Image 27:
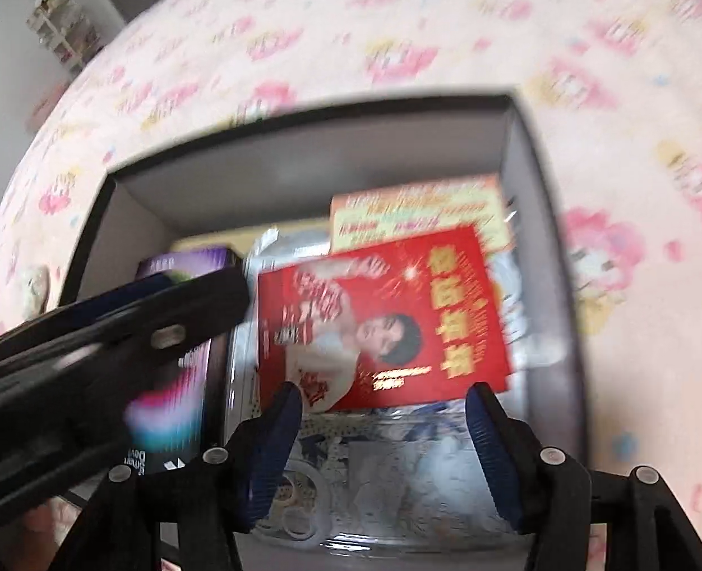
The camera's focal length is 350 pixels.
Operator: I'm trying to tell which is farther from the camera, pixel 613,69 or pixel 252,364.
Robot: pixel 613,69
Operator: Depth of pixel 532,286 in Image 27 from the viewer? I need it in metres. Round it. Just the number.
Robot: 0.17
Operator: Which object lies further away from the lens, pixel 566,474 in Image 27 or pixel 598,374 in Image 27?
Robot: pixel 598,374 in Image 27
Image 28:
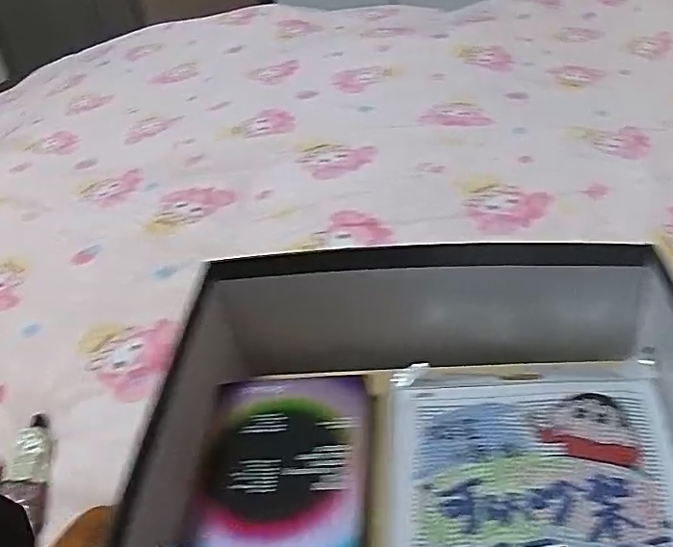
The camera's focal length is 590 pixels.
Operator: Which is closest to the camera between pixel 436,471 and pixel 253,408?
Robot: pixel 436,471
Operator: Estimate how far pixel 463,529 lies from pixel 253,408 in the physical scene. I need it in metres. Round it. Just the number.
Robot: 0.16
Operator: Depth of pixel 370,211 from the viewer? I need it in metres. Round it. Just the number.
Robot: 0.58
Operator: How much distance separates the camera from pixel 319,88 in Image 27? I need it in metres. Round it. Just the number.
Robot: 0.33
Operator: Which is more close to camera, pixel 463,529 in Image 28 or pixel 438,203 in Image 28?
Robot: pixel 463,529 in Image 28
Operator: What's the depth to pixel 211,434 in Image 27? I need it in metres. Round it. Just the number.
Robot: 0.18
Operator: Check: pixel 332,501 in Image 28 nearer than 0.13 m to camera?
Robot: No.
